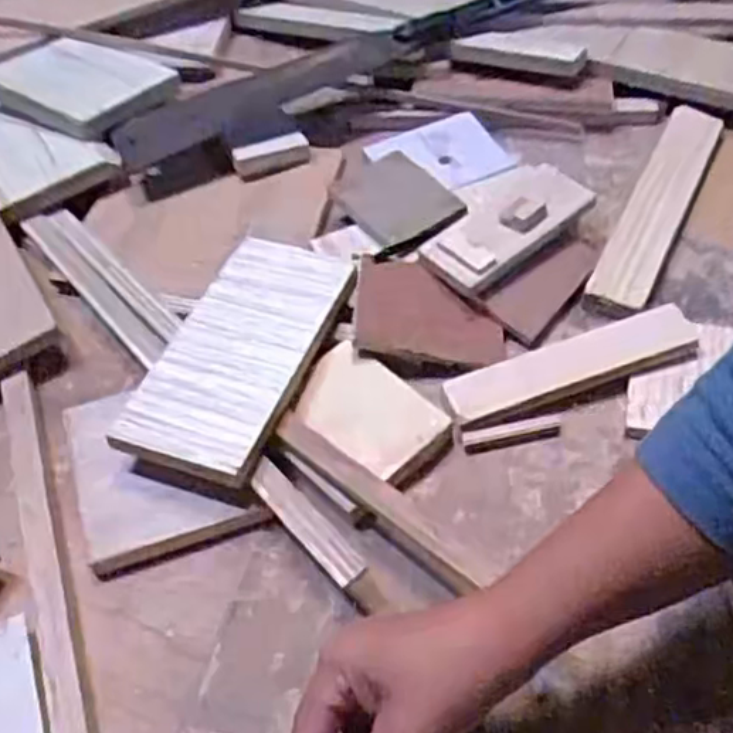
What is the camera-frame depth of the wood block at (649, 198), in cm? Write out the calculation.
Edges: (704, 111), (607, 310)
Actual size parallel to the image plane ≈ 17.1 cm
Size in pixels = √((704 − 607)² + (310 − 111)²) = 221 px
Focal length ≈ 880 px
Distance = focal length × actual size / size in pixels = 880 × 17.1 / 221 = 68.1 cm
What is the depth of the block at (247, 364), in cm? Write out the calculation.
Edges: (296, 246), (171, 469)
Actual size parallel to the image plane ≈ 17.0 cm
Size in pixels = √((296 − 171)² + (469 − 246)²) = 256 px
Distance = focal length × actual size / size in pixels = 880 × 17.0 / 256 = 58.4 cm
